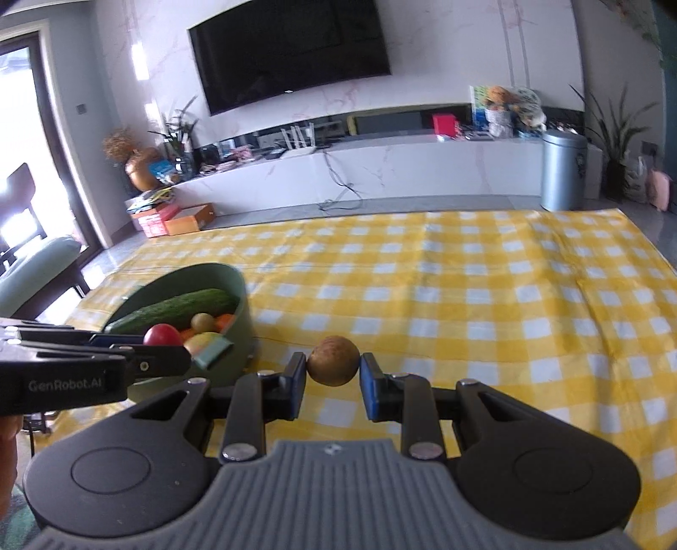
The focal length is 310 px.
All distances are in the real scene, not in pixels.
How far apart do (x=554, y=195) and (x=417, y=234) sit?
4.128 feet

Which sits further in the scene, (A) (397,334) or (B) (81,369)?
(A) (397,334)

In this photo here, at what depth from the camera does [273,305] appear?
41.3 centimetres

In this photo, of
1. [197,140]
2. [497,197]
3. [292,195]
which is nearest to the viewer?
[497,197]

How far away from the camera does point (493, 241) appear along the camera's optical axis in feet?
1.427

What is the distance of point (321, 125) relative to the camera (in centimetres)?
181.2

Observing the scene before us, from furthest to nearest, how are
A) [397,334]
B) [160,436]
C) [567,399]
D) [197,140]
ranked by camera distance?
[197,140] → [397,334] → [567,399] → [160,436]

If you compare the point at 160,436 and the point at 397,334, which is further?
the point at 397,334

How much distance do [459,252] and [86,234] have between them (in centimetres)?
297.9

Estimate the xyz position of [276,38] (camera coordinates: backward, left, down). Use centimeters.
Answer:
(-142.0, 33.1, -143.6)

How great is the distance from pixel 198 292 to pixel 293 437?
20.0 centimetres

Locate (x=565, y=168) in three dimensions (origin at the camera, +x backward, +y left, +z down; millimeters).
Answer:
(-1110, -1079, -543)

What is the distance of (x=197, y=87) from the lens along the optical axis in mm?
1776

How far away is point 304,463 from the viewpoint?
0.172ft

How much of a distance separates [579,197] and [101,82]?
366.6 cm

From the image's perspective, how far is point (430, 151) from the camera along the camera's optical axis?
1509 mm

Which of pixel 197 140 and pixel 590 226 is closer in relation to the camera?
pixel 590 226

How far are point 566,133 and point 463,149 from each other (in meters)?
0.577

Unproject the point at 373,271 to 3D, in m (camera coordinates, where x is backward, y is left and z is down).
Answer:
(-0.432, -0.055, -0.018)

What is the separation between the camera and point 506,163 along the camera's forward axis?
4.645 feet

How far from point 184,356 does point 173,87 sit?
2.470 metres

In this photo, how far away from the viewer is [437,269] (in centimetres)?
40.6

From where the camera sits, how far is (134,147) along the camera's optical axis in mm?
2066
